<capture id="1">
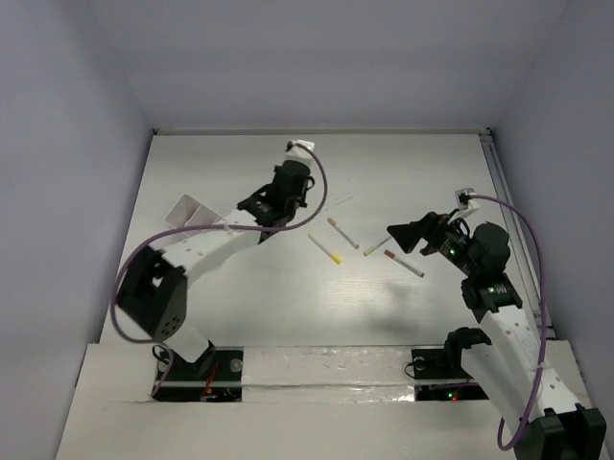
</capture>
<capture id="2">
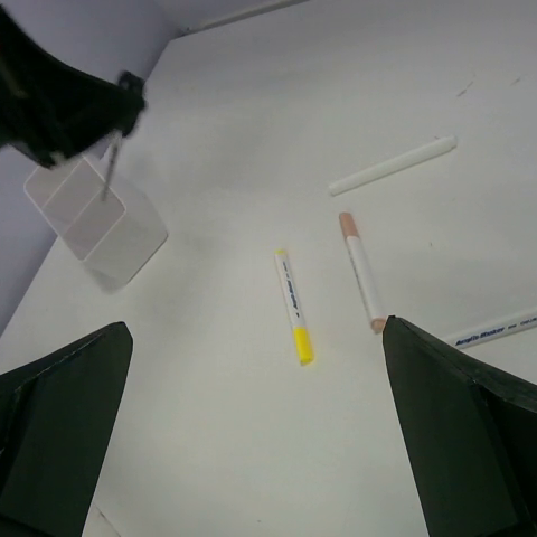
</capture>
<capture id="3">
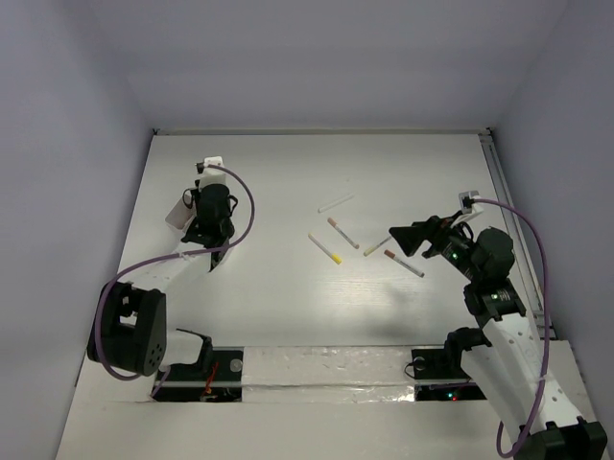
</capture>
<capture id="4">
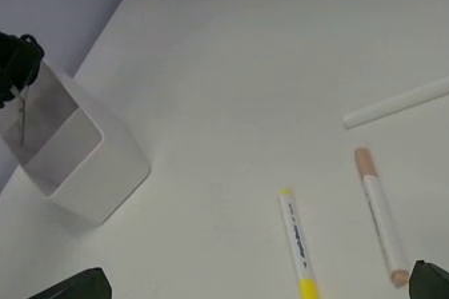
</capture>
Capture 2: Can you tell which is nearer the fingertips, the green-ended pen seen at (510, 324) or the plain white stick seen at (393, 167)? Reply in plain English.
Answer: The green-ended pen is the closer one.
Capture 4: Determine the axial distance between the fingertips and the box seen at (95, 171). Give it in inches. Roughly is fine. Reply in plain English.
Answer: Roughly 12 in ahead of the tips.
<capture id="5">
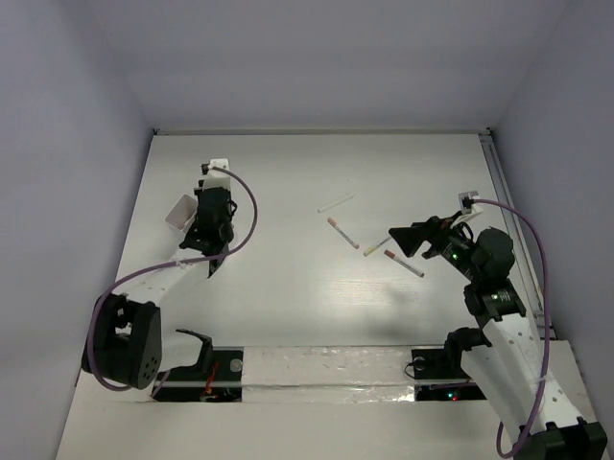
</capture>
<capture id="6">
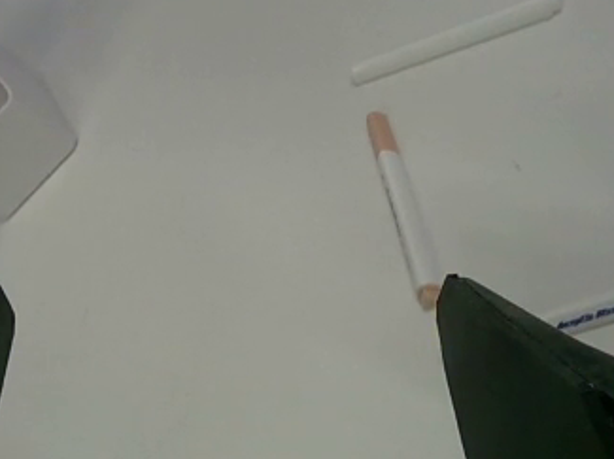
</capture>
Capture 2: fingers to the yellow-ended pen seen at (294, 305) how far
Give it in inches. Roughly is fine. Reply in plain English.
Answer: About 10 in straight-line.
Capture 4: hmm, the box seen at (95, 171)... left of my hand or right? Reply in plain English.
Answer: Hmm, left.
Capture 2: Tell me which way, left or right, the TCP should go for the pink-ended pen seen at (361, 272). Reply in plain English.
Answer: Right, as far as I can tell.
